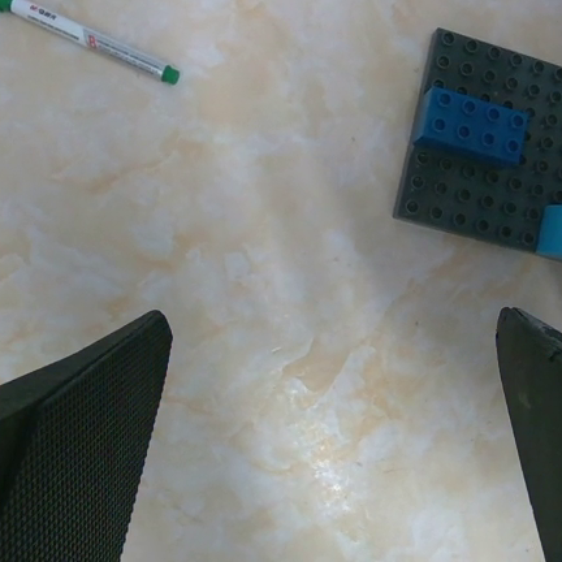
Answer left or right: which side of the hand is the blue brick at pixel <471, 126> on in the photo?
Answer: Right
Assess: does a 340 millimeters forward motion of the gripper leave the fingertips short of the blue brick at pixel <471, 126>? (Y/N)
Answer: N
